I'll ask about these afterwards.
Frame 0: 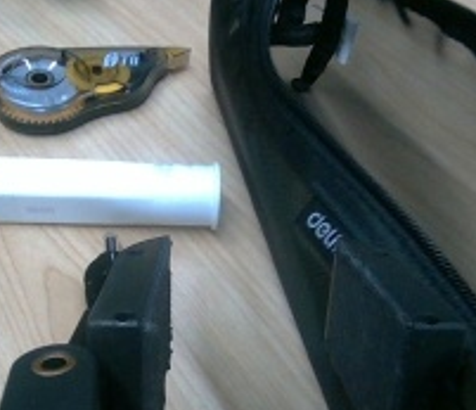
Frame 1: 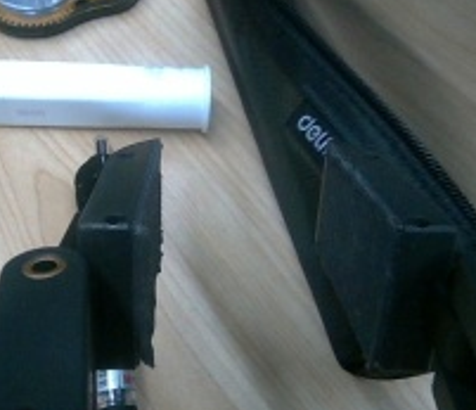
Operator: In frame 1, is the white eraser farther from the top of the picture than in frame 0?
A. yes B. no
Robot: B
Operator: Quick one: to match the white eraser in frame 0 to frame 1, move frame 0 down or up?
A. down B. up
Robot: B
